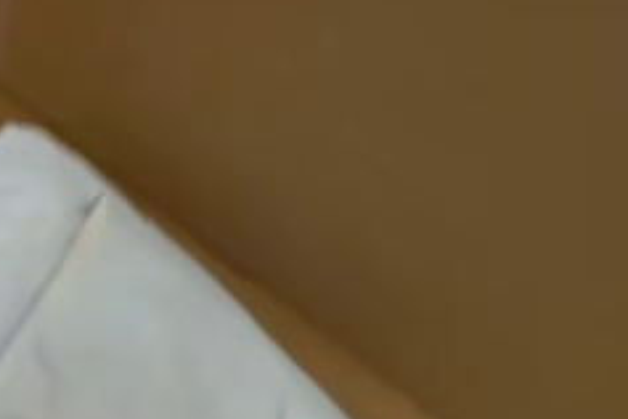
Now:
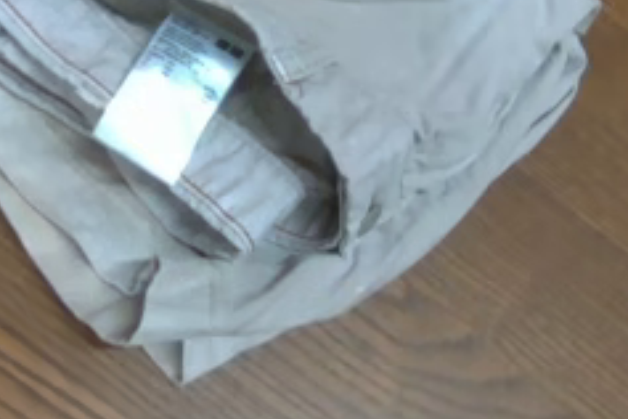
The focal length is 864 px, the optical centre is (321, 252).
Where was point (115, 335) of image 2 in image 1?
out of view
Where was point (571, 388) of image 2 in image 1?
out of view
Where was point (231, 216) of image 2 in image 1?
out of view
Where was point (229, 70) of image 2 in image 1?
out of view
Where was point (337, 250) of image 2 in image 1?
out of view
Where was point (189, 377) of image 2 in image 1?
out of view
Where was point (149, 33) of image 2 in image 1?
out of view
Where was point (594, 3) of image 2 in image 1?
out of view
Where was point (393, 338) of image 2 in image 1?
out of view
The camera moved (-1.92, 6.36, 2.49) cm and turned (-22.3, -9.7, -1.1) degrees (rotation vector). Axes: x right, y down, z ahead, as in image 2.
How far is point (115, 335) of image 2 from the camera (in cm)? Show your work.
Same point in image 1: out of view, so can't triangulate
Depth by eye: about 32.6 cm
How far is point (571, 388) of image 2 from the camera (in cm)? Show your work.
Same point in image 1: out of view, so can't triangulate
Depth by eye: about 40.8 cm
